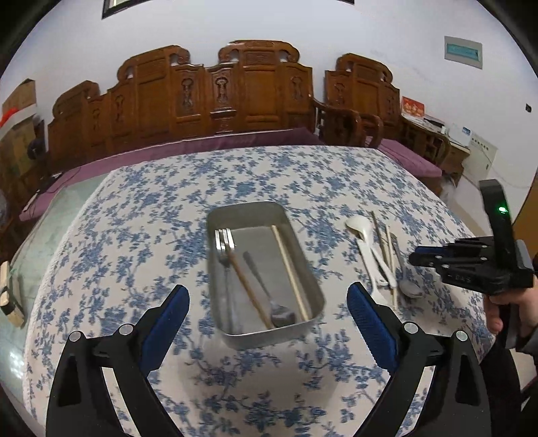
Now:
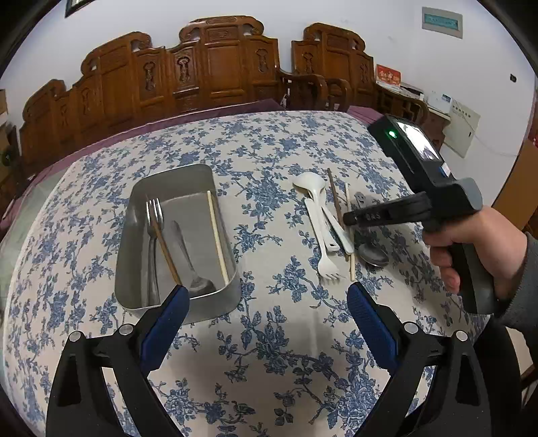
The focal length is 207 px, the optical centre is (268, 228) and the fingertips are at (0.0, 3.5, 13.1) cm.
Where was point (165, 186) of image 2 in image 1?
[237, 218]
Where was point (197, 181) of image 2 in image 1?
[266, 216]
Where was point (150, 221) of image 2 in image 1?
[226, 250]
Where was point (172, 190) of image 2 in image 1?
[242, 222]
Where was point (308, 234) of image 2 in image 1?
[361, 271]
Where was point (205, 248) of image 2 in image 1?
[280, 280]
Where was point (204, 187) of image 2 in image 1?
[271, 222]
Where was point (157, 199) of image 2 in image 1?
[227, 228]
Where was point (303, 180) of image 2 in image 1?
[355, 222]
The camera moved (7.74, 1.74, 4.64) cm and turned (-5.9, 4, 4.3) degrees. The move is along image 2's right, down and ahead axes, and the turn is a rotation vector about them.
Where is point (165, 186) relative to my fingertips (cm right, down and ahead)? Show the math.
In image 1: (237, 218)
Lens distortion: too large to triangulate
Depth ≈ 28.7 cm
Right of the camera ≈ -15.9 cm
Down from the camera ≈ -6.6 cm
From the fingertips = (right, down, depth) − fingertips = (-15.9, -6.6, 28.7) − (0.0, 3.5, 13.1) = (-15.9, -10.1, 15.6) cm
Between the fingers? no
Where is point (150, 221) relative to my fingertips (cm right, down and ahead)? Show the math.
In image 1: (226, 250)
Lens distortion: too large to triangulate
Depth ≈ 26.7 cm
Right of the camera ≈ -17.2 cm
Down from the camera ≈ -1.0 cm
From the fingertips = (right, down, depth) − fingertips = (-17.2, -1.0, 26.7) − (0.0, 3.5, 13.1) = (-17.2, -4.5, 13.6) cm
Between the fingers? no
